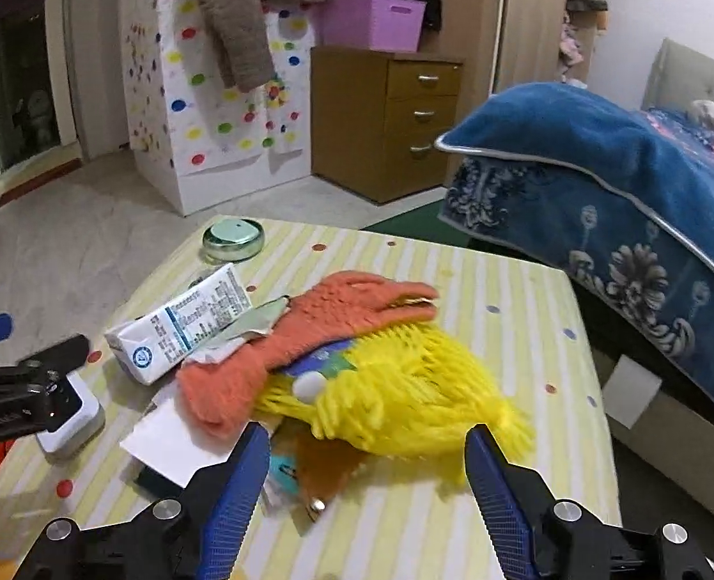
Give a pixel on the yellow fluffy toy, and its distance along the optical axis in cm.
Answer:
[401, 405], 18.5 cm

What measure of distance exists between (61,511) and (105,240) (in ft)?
4.711

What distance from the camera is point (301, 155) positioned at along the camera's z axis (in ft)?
5.408

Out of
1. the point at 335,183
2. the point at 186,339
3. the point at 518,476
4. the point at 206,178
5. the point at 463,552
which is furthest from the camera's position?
the point at 335,183

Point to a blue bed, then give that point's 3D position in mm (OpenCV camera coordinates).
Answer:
(682,207), at (376, -110, 337)

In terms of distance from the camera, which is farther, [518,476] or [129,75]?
[129,75]

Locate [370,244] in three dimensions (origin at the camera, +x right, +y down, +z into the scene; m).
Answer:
(0.015, -0.051, 0.440)

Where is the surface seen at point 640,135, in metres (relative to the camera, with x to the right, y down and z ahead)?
(0.344, -0.204, 0.369)

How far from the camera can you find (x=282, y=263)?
404 mm

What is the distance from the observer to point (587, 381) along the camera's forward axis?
0.295 meters

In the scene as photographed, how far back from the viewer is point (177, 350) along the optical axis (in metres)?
0.249

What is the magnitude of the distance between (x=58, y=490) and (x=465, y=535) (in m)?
0.271

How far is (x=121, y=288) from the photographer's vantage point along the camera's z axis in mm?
1071

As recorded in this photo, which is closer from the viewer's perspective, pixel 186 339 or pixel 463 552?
pixel 463 552

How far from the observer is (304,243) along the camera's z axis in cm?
43.7

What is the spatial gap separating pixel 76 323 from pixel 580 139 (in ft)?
4.093

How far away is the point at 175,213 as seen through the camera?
1.461 m

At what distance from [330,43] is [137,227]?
1041 mm

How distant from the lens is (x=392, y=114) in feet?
4.247
